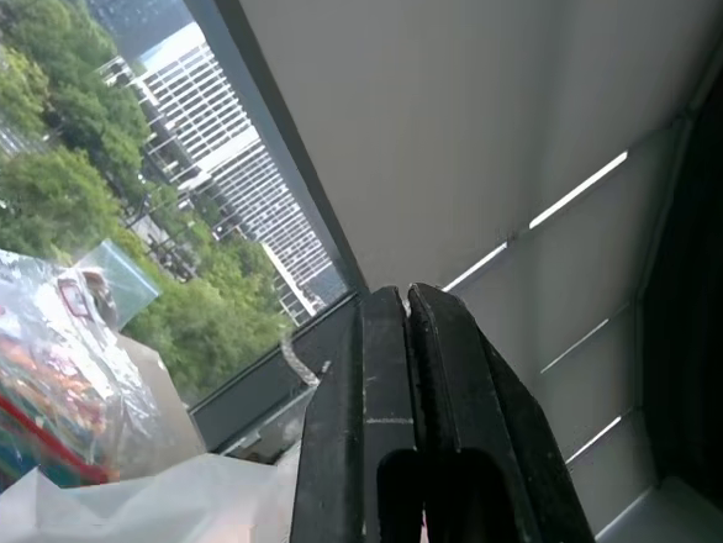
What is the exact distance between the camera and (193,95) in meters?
0.918

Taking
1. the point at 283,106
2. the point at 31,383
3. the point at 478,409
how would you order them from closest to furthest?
the point at 478,409 → the point at 31,383 → the point at 283,106

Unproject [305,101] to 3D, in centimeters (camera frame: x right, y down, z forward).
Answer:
(-9.9, -30.1, 85.7)

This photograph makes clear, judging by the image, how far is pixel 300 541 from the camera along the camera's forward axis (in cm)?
5.6

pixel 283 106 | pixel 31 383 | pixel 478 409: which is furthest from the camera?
pixel 283 106

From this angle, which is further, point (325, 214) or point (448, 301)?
point (325, 214)

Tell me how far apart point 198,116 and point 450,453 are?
100.0 centimetres

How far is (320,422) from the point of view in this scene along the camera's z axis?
0.066 meters

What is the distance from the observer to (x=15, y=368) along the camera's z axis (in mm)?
354

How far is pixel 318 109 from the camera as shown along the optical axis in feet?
2.894

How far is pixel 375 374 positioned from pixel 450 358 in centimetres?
1.1

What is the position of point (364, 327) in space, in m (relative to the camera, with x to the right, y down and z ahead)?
(0.001, 0.010, 0.085)

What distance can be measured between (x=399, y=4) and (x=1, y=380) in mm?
779

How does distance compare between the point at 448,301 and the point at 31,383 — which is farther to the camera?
the point at 31,383

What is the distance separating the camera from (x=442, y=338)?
0.075 m

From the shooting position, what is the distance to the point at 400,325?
0.082 meters

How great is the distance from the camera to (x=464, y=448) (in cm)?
6.0

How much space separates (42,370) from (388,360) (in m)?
0.404

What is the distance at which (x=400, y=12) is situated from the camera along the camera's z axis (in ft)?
2.703

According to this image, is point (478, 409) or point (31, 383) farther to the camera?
point (31, 383)

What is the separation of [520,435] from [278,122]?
0.870 m

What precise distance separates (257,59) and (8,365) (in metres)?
0.598

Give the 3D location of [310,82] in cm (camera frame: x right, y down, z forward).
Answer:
(-8.8, -32.7, 83.4)
